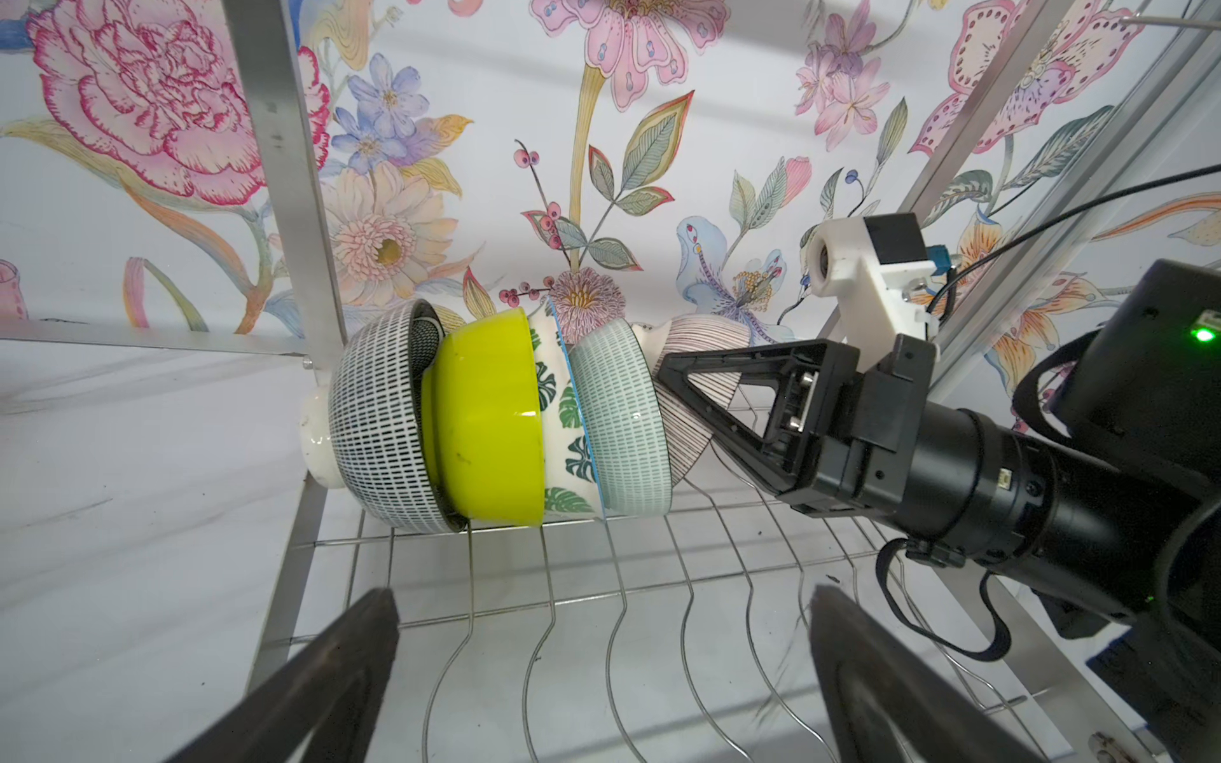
For the lime-green bowl seen at [488, 424] to get to the pinkish ribbed bowl seen at [685, 437], it must be dragged across the image to the right.
Carrying the black-and-white dashed bowl seen at [376, 424] to the pinkish ribbed bowl seen at [685, 437] means a horizontal move to the right in the frame.
direction to move the pale green bowl seen at [621, 424] to reach the black-and-white dashed bowl seen at [376, 424], left or right: left
